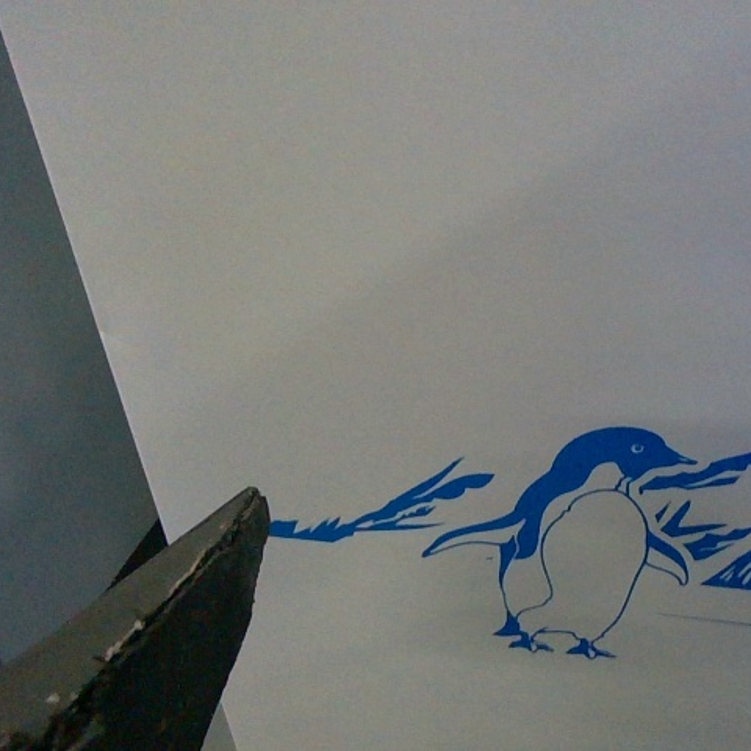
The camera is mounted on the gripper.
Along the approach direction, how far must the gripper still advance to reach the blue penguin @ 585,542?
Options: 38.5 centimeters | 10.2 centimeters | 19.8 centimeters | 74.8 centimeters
10.2 centimeters
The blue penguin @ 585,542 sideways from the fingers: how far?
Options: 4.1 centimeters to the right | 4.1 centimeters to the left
4.1 centimeters to the right
